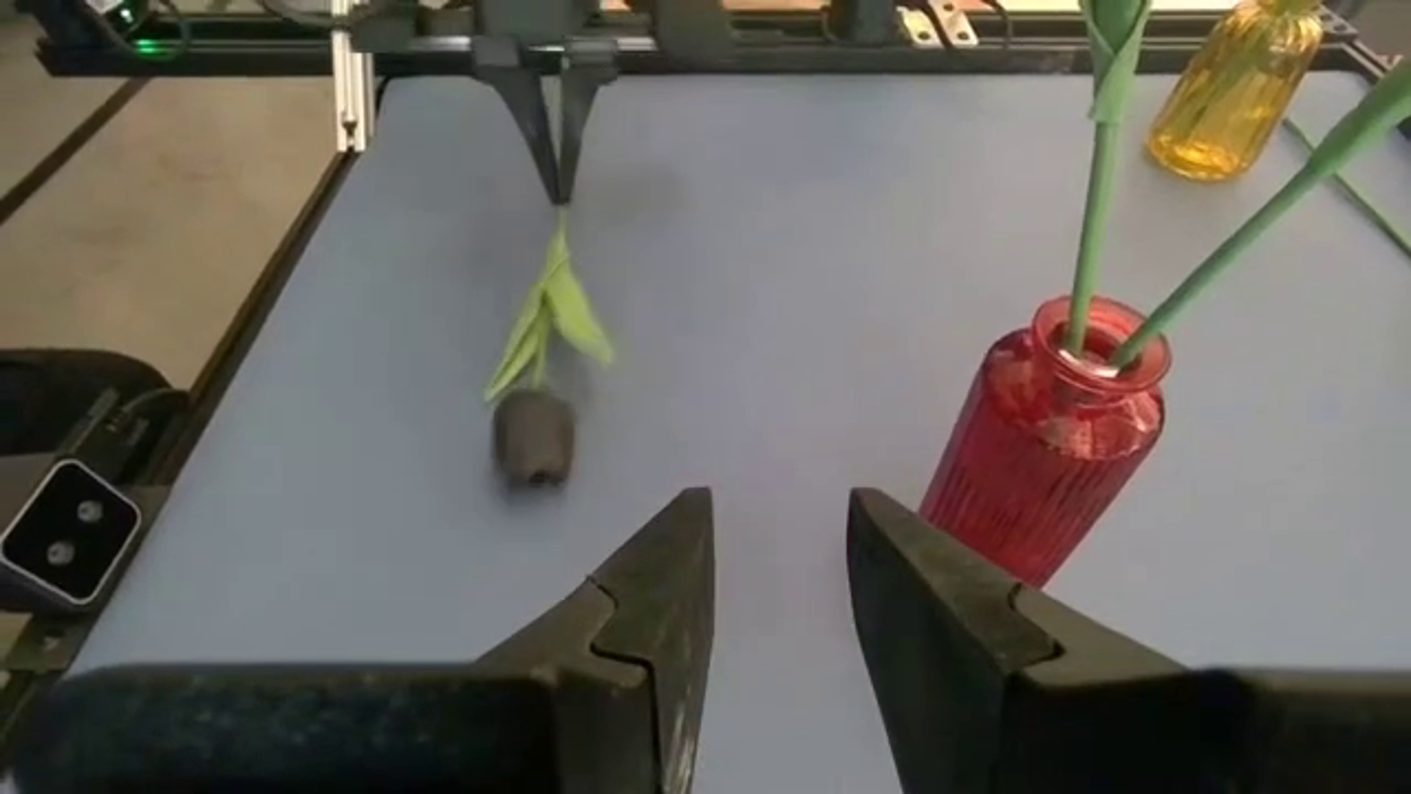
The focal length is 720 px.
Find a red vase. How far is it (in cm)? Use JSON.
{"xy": [1054, 433], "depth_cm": 18.7}
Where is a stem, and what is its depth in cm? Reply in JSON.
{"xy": [1105, 131], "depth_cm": 15.1}
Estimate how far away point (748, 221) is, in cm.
43.2
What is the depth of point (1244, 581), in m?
0.282
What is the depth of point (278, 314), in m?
0.381
